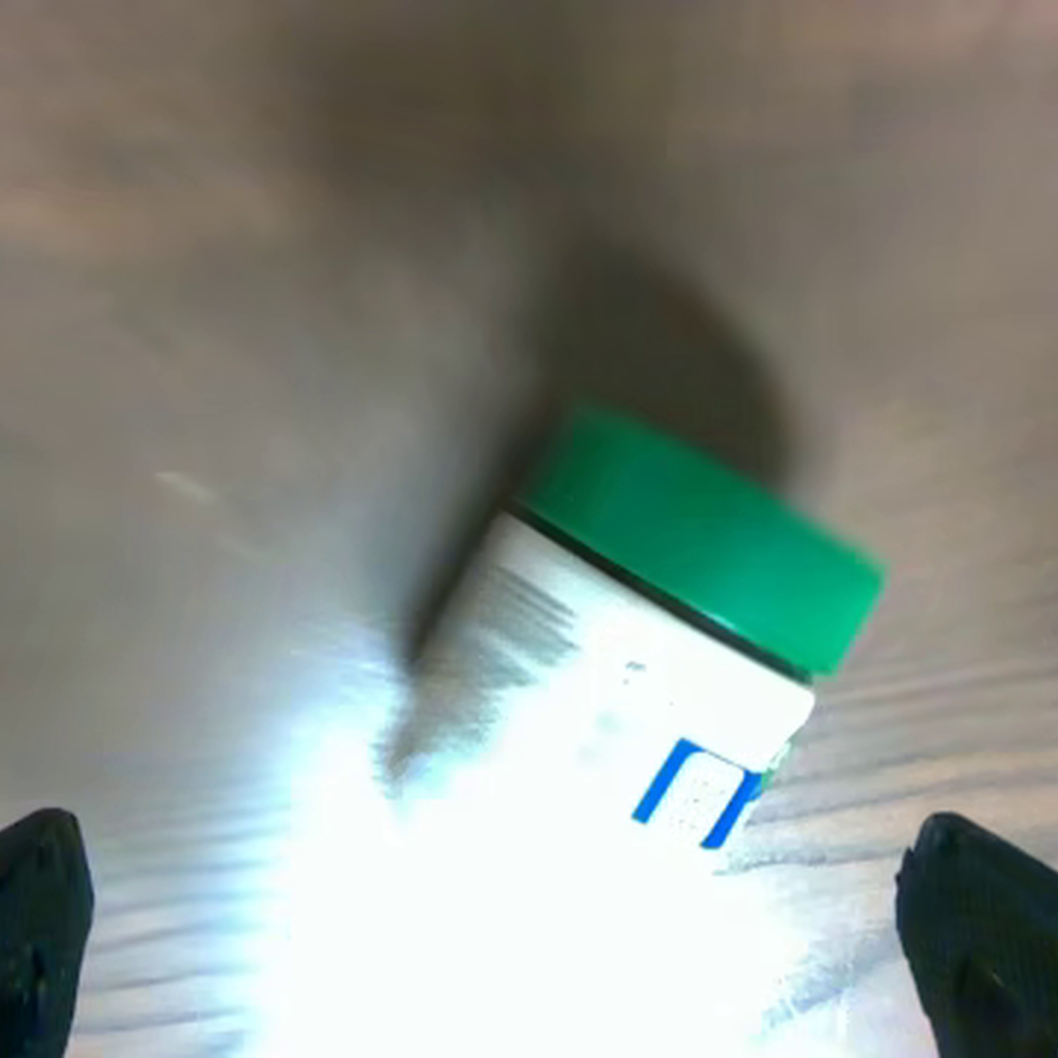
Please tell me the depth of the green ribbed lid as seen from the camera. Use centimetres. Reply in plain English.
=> The camera is separated from the green ribbed lid by 16.9 cm.
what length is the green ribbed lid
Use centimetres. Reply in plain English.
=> Judging from the image, the green ribbed lid is about 6.7 cm long.
